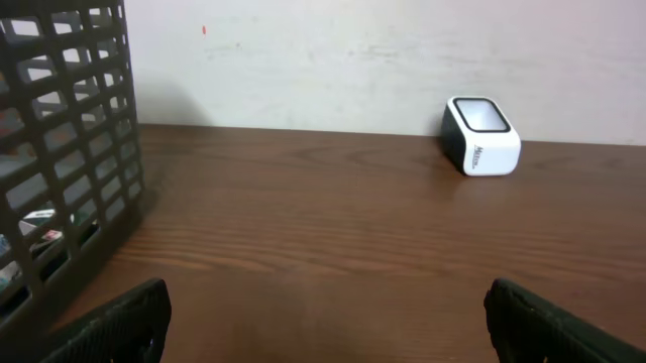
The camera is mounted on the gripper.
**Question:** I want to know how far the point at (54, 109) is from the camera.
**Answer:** Maybe 22.0 cm.

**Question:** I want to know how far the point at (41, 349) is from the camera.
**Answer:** Maybe 6.0 cm.

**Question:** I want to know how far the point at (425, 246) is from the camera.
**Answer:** Maybe 35.5 cm.

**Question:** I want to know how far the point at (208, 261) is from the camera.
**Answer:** Maybe 32.4 cm.

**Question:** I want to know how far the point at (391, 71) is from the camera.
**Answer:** Maybe 56.2 cm.

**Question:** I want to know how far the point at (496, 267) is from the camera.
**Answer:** Maybe 33.3 cm.

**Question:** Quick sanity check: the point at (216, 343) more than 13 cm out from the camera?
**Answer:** yep

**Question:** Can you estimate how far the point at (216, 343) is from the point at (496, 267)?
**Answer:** 27.4 cm or so.

